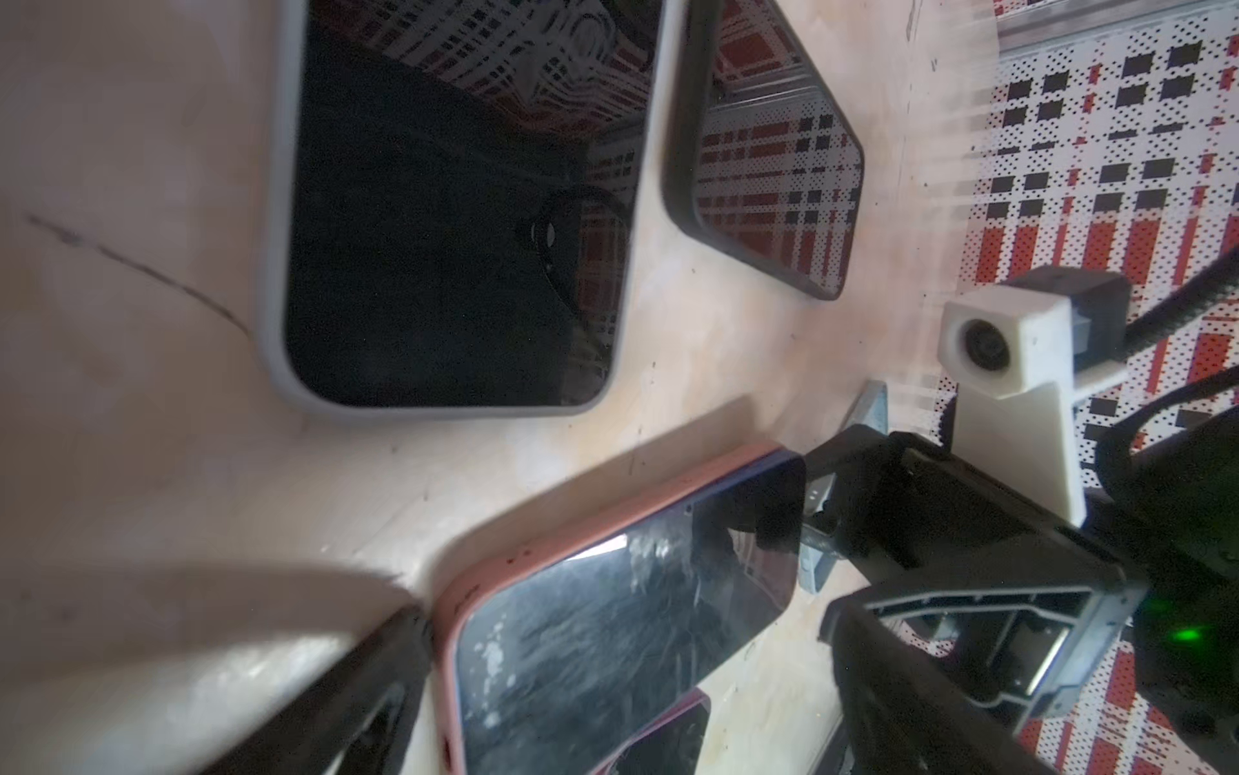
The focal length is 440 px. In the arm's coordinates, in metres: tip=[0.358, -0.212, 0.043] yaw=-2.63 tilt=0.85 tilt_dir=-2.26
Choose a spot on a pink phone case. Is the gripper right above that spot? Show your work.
Pink phone case: pixel (468, 589)
Spot straight below the gripper: (554, 585)
Error right in the image ≈ -0.020 m
Error up in the image ≈ 0.005 m
Image right, in the arm's axes = (cos(yaw), sin(yaw)) = (cos(-2.63), sin(-2.63)) = (-0.872, -0.490)
Image up, in the arm's axes = (-sin(yaw), cos(yaw)) = (0.490, -0.872)
Move = error right × image right + error up × image up = -0.020 × (-0.872, -0.490) + 0.005 × (0.490, -0.872) = (0.020, 0.005) m
New position = tip + move = (0.358, -0.212) + (0.020, 0.005) = (0.378, -0.207) m
Length of the move = √(0.020² + 0.005²) = 0.021 m
Lined up (within 0.02 m)? 0.021 ≥ 0.02, so no
